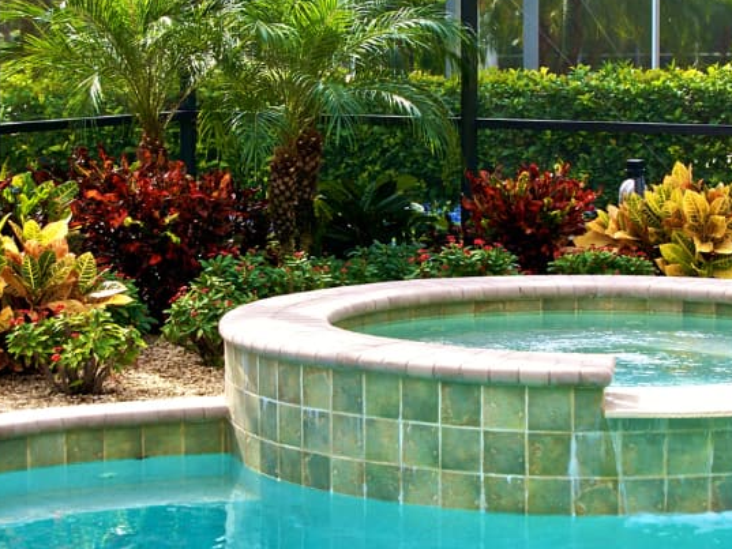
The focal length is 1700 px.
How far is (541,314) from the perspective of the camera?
372 inches

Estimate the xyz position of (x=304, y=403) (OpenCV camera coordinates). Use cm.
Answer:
(-26, 55, 725)

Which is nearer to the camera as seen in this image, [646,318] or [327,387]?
[327,387]

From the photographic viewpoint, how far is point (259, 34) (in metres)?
9.90

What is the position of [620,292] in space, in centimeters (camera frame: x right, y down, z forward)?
(141, 10, 940)

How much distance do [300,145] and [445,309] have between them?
74.3 inches

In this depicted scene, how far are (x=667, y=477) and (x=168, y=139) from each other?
6800mm

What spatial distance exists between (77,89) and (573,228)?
10.5 feet

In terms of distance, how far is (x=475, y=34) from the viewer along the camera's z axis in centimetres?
1126

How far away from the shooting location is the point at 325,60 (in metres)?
10.2

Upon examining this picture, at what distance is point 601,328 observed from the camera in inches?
361

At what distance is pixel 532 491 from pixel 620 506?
36 centimetres

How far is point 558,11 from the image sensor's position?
20.5m

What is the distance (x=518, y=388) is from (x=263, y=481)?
52.9 inches

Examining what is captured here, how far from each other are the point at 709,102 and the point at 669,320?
4.63 meters

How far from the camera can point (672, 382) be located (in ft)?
25.4

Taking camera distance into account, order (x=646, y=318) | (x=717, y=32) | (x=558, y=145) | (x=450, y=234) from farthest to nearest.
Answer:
(x=717, y=32) > (x=558, y=145) > (x=450, y=234) > (x=646, y=318)

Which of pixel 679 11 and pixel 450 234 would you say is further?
pixel 679 11

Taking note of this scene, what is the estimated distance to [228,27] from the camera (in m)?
10.3

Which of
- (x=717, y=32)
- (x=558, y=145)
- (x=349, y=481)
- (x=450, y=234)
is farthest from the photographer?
(x=717, y=32)

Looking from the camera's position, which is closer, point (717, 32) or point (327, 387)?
point (327, 387)

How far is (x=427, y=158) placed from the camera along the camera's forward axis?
13301 millimetres

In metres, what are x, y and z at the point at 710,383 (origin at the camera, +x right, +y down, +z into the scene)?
(1.58, 0.50, 7.74)
